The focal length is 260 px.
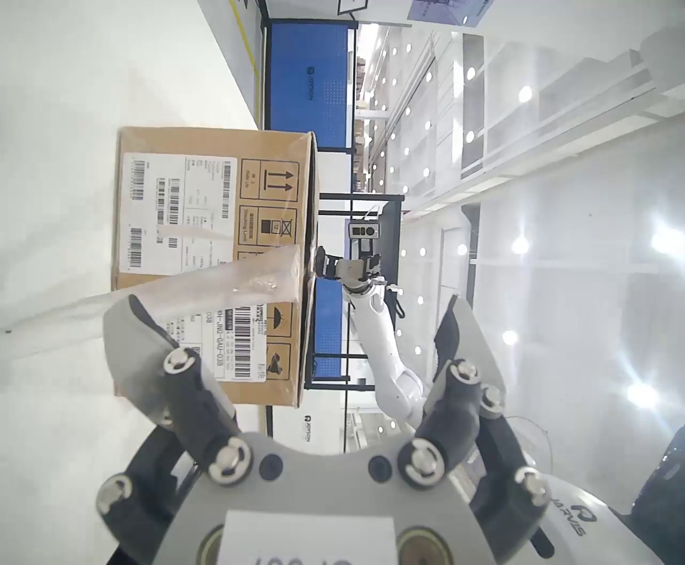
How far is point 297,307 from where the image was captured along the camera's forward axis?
0.718 ft

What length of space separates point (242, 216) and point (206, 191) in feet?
0.117

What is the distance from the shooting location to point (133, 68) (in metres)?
0.205

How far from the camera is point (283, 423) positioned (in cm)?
349.9

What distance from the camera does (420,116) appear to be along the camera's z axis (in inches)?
217.78

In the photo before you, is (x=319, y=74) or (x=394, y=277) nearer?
(x=394, y=277)

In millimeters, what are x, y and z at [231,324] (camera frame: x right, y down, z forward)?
(-81, 32, 217)

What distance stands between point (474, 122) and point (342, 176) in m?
3.972

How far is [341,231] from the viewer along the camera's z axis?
310.6cm

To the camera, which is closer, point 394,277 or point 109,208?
point 109,208

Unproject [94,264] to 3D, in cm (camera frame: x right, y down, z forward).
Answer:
(-18.0, -1.8, 19.0)

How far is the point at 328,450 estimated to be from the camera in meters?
3.519

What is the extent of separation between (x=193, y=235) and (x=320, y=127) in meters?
3.260

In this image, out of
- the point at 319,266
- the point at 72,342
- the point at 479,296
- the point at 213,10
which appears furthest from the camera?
the point at 479,296

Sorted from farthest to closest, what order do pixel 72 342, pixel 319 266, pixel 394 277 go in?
pixel 394 277
pixel 319 266
pixel 72 342

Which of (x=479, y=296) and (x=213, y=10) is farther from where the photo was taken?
(x=479, y=296)

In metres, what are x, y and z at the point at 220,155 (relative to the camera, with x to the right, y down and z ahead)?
(-0.087, -0.108, 0.206)

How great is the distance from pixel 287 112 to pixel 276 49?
70.1 centimetres

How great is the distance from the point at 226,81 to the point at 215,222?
37.2cm

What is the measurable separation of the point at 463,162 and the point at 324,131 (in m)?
3.788

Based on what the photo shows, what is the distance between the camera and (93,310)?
0.188 m

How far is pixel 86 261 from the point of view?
182 mm

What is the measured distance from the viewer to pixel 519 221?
18.167 feet
